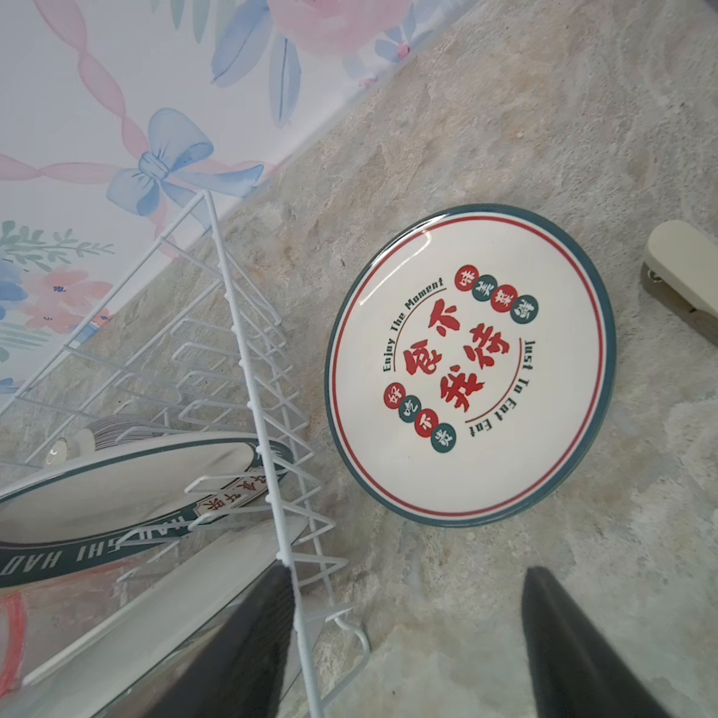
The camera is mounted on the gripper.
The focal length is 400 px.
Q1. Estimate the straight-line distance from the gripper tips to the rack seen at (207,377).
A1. About 395mm.

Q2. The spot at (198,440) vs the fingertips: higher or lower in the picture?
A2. Higher.

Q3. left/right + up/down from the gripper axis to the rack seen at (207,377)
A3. Left by 206mm / down by 122mm.

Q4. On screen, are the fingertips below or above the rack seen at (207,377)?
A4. Below.

